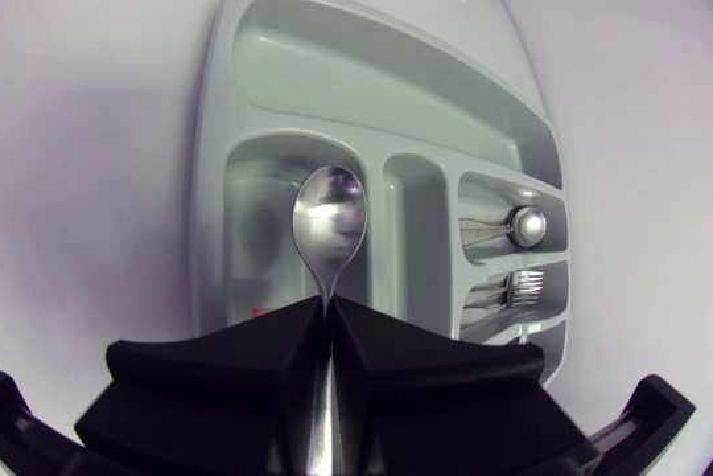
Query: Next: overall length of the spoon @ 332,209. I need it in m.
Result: 0.047 meters, roughly.
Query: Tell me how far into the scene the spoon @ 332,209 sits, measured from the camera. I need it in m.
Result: About 0.107 meters.
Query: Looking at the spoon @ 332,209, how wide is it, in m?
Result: Roughly 0.024 meters.
